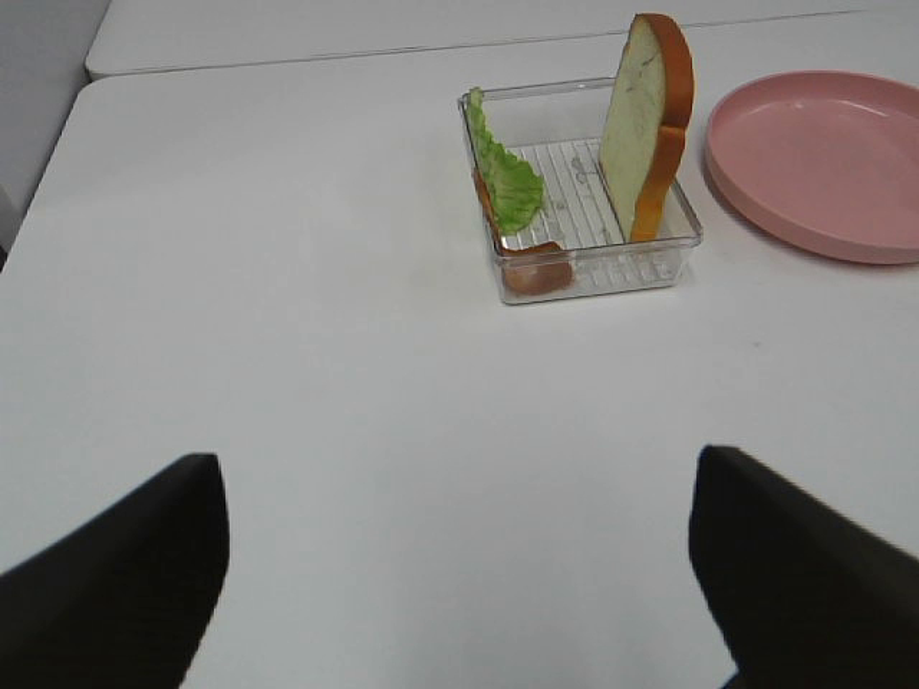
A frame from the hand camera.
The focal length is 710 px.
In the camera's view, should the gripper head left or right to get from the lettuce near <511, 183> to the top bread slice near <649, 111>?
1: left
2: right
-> 2
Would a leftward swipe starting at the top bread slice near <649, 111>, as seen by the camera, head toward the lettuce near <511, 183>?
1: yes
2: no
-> 1
